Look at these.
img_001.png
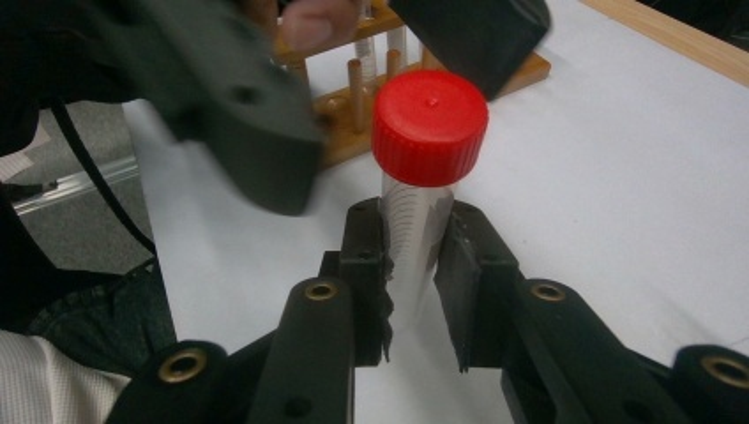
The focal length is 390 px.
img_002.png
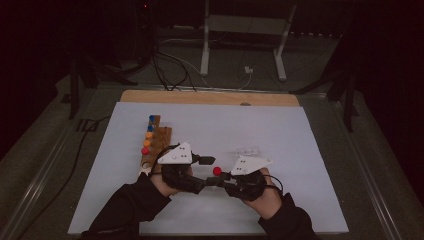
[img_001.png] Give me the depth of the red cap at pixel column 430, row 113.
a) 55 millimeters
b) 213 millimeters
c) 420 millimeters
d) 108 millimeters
a)
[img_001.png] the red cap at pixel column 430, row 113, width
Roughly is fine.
16 millimeters
